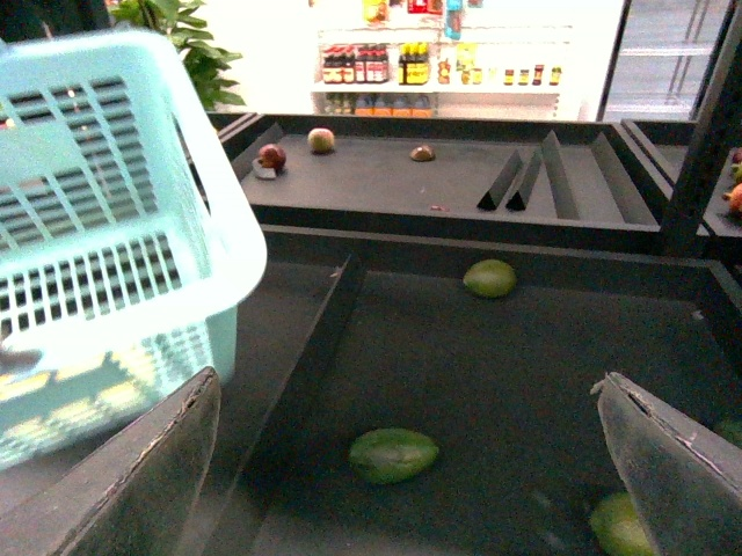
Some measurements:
The basket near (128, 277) is positioned to the gripper's left.
The depth of the basket is 0.441 m.
